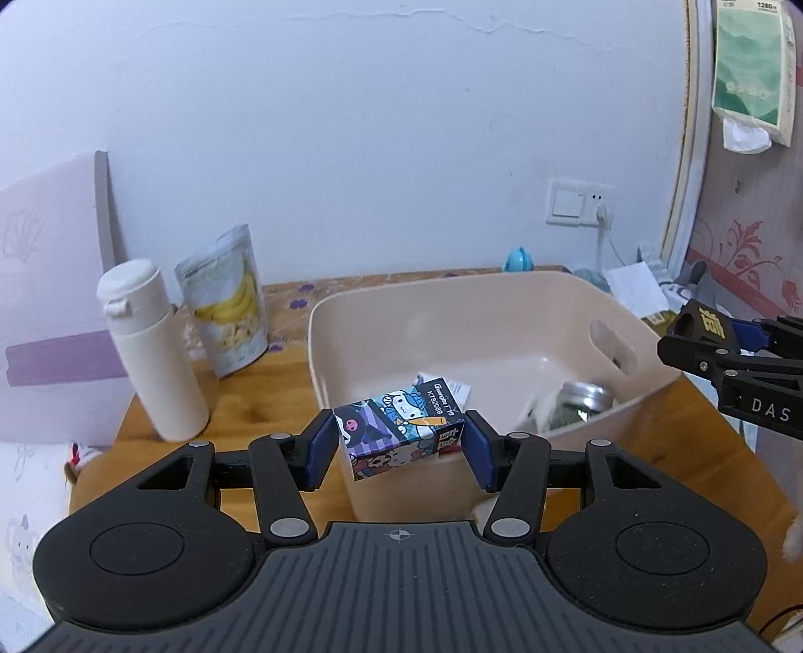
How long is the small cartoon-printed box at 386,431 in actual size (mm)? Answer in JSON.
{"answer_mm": 46}
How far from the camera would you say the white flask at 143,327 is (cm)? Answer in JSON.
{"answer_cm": 25.6}
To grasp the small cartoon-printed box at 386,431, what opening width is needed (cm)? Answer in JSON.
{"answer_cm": 2.9}
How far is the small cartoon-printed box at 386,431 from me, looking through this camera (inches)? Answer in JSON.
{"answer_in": 5.3}
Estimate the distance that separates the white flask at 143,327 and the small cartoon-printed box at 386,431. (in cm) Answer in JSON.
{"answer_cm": 24.1}
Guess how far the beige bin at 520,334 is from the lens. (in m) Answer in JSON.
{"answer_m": 0.425}
